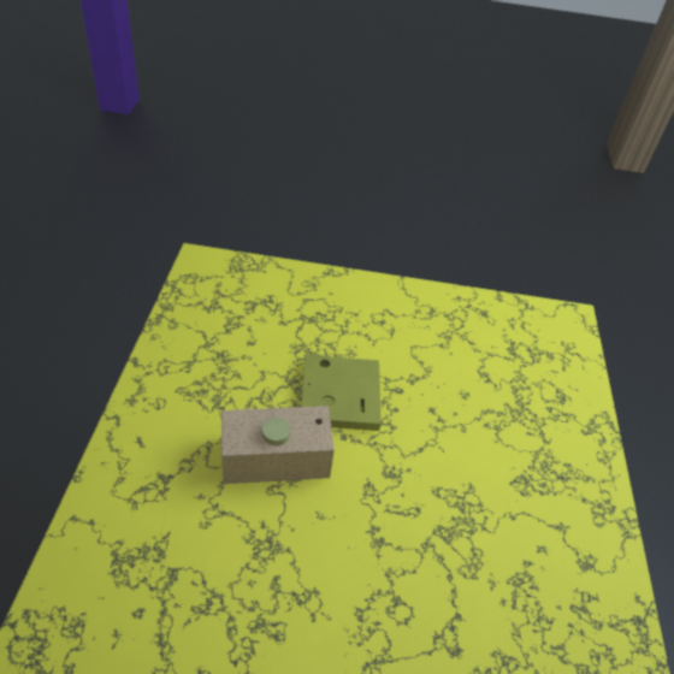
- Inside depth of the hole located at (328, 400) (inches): 0.2
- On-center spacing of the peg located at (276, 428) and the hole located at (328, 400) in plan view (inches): 5.4
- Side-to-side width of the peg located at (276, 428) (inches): 1.6
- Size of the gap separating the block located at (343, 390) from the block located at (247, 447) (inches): 0.6
